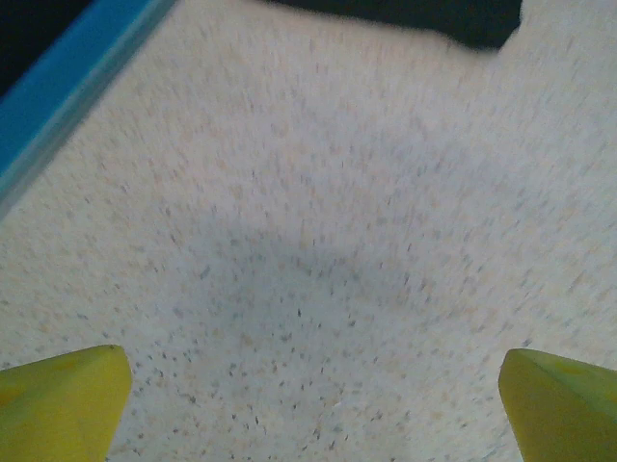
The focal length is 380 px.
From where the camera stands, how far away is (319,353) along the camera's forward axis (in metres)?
0.193

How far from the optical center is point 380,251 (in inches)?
8.51

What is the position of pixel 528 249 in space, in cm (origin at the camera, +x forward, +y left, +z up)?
(21.6, -12.8, -1.1)

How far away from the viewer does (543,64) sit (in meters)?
0.277

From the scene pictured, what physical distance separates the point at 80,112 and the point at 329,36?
19.2 centimetres

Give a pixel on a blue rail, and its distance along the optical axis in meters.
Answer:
[67, 96], 0.271 meters

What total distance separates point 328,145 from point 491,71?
0.139 m

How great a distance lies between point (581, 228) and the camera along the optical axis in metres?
0.221

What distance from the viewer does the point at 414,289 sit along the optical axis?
20.7cm

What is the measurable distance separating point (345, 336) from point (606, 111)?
24.2 cm

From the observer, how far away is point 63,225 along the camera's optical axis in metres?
0.225

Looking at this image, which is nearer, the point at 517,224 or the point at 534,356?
the point at 534,356

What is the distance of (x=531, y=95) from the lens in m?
0.265

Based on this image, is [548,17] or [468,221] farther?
[548,17]

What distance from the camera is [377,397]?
184mm

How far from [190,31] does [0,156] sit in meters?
0.164

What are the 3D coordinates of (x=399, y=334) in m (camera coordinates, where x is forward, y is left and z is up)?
(0.197, -0.048, -0.055)

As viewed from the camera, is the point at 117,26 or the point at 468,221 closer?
the point at 468,221
